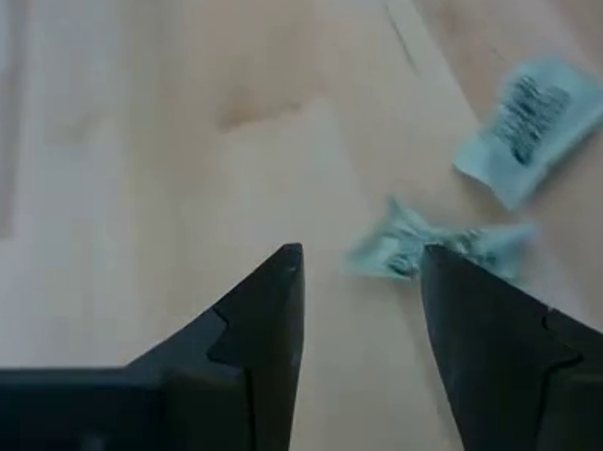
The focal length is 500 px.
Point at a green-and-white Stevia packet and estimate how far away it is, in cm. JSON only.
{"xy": [557, 105], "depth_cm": 15.8}
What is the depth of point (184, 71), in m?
0.21
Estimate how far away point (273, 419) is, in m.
0.07
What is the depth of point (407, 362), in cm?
13.6
